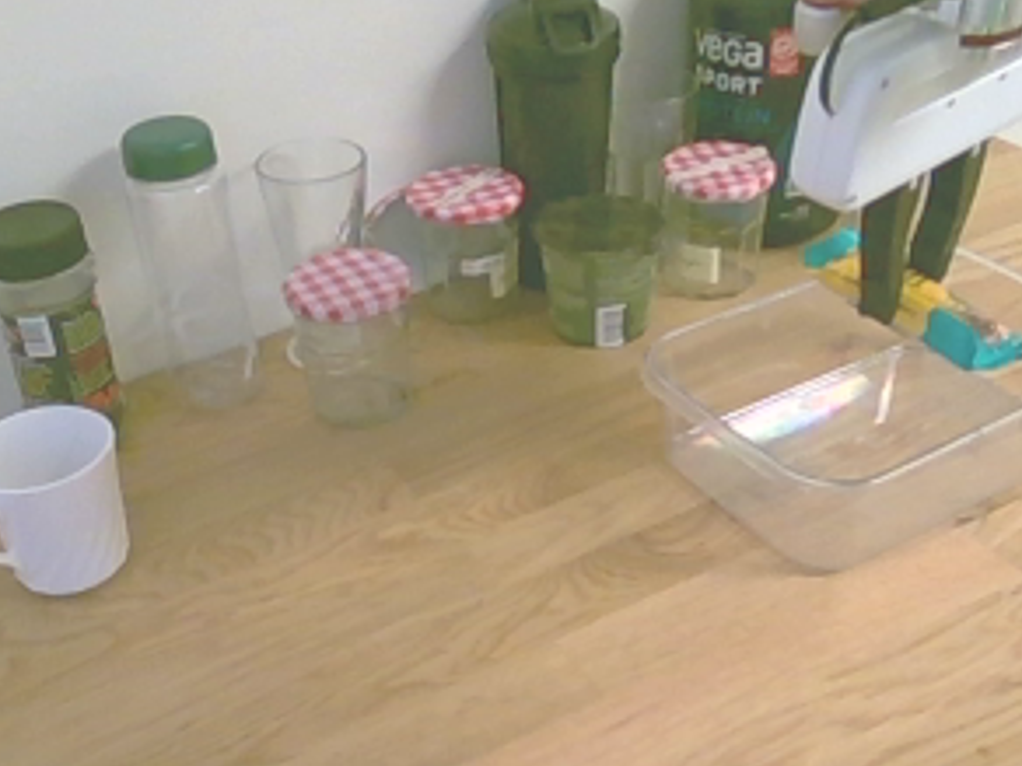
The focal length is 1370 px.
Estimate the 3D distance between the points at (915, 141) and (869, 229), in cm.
7.0
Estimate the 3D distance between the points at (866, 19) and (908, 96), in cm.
5.1
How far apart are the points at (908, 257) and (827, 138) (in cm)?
12.1
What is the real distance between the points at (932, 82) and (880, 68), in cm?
5.2
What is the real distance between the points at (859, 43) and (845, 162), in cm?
5.2
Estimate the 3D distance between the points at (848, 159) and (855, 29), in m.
0.06
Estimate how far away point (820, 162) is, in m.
0.64
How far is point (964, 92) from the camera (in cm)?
66.7
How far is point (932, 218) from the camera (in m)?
0.74
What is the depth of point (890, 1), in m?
0.62
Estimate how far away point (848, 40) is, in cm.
61.1
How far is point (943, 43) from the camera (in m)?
0.63
